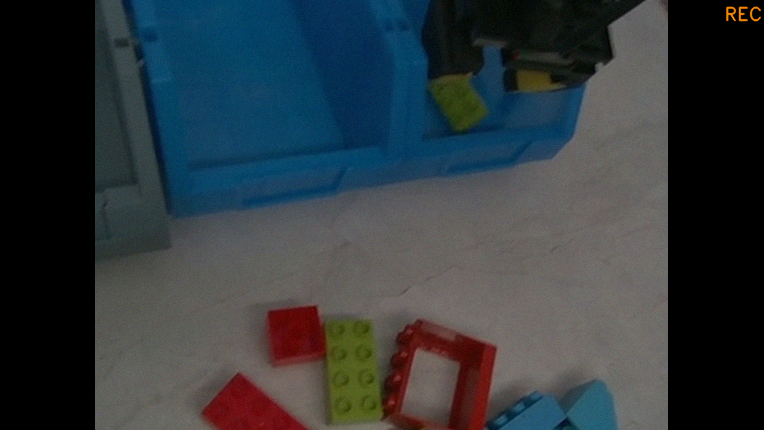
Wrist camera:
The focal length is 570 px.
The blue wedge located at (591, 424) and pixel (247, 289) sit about 10 inches from each other.
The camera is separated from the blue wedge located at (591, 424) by 14 inches.
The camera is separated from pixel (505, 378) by 15 inches.
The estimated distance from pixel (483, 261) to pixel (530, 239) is 2 inches.
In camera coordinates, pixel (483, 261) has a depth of 17 inches.
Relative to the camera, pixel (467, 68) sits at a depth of 15 inches.
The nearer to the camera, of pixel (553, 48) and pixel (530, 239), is pixel (553, 48).
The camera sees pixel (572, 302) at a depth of 17 inches.
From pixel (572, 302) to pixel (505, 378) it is 4 inches.
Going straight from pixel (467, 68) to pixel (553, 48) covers 2 inches.
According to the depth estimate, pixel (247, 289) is 15 inches from the camera.
